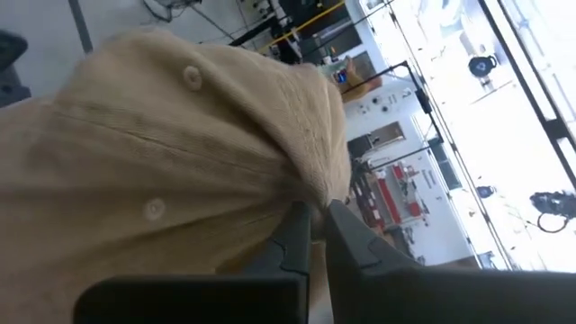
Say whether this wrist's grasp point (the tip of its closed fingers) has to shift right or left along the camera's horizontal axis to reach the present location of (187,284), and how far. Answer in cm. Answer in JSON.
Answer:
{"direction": "left", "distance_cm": 2.2}

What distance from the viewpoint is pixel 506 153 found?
3.595 m

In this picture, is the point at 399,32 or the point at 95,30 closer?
the point at 95,30

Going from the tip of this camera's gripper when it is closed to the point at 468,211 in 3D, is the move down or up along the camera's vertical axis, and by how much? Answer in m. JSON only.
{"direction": "down", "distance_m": 0.634}

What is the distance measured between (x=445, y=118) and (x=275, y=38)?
8.578 ft

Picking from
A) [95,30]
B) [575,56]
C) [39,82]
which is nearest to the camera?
[39,82]

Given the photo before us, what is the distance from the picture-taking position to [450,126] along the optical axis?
3.924 m

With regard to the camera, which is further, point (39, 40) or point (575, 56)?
point (575, 56)

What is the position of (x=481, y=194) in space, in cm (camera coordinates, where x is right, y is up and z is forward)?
(261.1, -41.9, 388.3)

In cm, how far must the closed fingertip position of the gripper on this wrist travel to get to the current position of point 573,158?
353.0

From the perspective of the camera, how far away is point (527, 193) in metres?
3.564

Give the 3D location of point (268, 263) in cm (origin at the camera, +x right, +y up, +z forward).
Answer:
(-0.4, -2.1, 6.1)

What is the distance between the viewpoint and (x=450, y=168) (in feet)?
13.158

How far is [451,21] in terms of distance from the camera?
3.485m

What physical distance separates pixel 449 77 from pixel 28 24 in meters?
4.088

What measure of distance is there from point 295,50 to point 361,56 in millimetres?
1353

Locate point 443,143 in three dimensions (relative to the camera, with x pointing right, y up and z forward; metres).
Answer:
(2.149, 0.275, 3.979)

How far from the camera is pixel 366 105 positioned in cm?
429.9

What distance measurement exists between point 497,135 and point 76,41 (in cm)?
431.3

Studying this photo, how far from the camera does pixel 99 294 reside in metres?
0.035

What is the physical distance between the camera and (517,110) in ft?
10.829

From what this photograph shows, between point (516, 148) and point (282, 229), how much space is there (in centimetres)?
436.8

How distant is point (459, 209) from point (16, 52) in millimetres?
4616

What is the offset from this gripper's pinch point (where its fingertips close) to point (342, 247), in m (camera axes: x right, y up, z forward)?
(0.003, -0.003, -0.037)

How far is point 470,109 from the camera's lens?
145.08 inches

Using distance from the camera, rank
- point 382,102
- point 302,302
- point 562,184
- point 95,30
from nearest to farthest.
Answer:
point 302,302, point 95,30, point 562,184, point 382,102

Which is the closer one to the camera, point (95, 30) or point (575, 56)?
point (95, 30)
